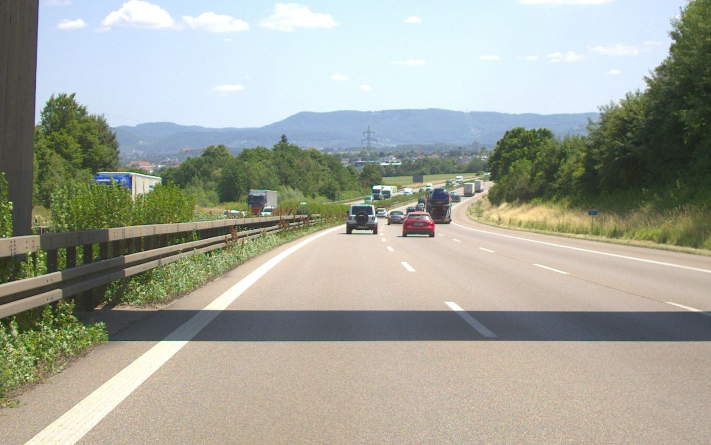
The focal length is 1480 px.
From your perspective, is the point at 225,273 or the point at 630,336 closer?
the point at 630,336

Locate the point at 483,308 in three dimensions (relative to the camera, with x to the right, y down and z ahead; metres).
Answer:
(1.96, 1.32, 22.70)

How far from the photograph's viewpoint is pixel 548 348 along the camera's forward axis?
1650 cm

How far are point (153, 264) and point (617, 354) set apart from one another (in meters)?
9.81

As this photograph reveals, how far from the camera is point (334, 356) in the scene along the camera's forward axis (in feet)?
50.4

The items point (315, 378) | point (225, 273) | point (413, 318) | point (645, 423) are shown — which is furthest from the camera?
point (225, 273)

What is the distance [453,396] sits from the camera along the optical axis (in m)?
12.2

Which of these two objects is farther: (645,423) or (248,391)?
(248,391)

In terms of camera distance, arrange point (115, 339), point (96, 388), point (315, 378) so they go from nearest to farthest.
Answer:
point (96, 388) < point (315, 378) < point (115, 339)

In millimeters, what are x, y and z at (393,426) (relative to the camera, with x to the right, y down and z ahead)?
(269, 1433, 10467)

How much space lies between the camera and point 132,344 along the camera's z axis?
53.5 ft

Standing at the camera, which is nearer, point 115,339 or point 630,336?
point 115,339

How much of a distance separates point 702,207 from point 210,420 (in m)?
70.7

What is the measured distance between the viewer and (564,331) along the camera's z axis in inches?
739

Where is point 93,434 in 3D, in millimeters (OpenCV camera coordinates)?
(-1752, 1411, 9904)

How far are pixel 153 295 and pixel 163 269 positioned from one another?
5.26 ft

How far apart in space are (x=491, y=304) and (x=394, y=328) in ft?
17.4

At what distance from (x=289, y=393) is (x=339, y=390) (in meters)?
0.47

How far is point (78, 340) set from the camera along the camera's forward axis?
1476cm

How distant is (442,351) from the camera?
16.0 metres

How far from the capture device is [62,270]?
59.3 ft

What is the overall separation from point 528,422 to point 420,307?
40.5 feet

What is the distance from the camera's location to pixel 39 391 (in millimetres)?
12043
